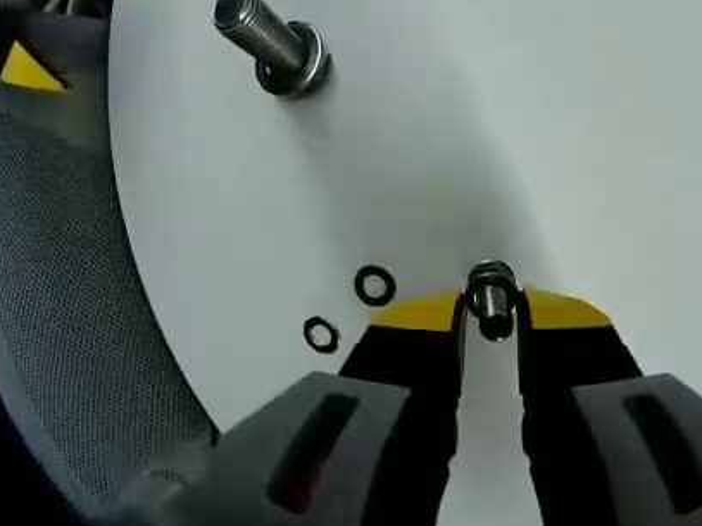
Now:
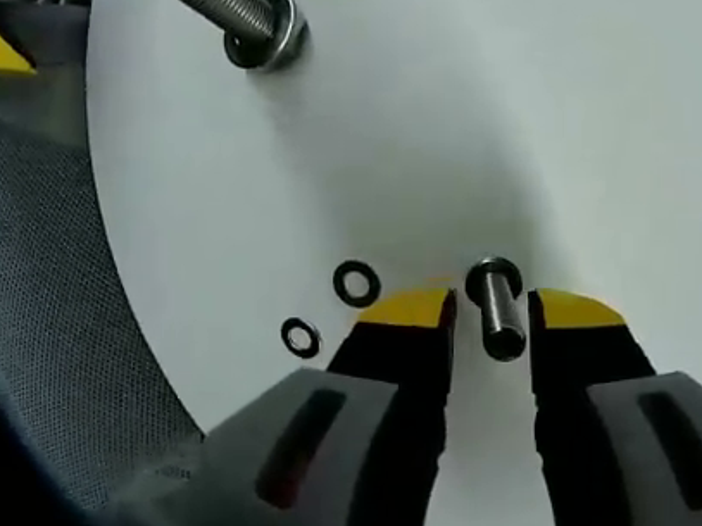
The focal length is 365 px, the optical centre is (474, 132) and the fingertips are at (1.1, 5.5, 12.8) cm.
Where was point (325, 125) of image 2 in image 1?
[345, 146]
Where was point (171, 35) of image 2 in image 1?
[199, 57]
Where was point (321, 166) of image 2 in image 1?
[340, 184]
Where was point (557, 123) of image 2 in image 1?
[549, 143]
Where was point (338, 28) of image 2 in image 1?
[360, 59]
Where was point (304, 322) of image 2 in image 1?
[325, 320]
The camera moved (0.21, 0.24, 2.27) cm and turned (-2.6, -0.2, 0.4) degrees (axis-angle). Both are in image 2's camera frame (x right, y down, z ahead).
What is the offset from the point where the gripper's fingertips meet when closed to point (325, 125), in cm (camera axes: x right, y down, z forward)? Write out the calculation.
In image 1: (345, 146)
Lens distortion: too large to triangulate
Estimated depth ≈ 13.8 cm
Right of the camera ≈ -6.0 cm
Down from the camera ≈ -0.3 cm
Offset = (right, down, depth) - fingertips = (-6.0, -0.3, 13.8) - (1.1, 5.5, 12.8) = (-7.1, -5.8, 1.0) cm
Would closing now pinch that exact spot? no
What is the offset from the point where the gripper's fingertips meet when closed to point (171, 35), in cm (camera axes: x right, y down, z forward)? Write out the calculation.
In image 1: (199, 57)
Lens distortion: too large to triangulate
Estimated depth ≈ 14.5 cm
Right of the camera ≈ -16.9 cm
Down from the camera ≈ -5.4 cm
Offset = (right, down, depth) - fingertips = (-16.9, -5.4, 14.5) - (1.1, 5.5, 12.8) = (-18.0, -10.9, 1.7) cm
Would closing now pinch that exact spot? no
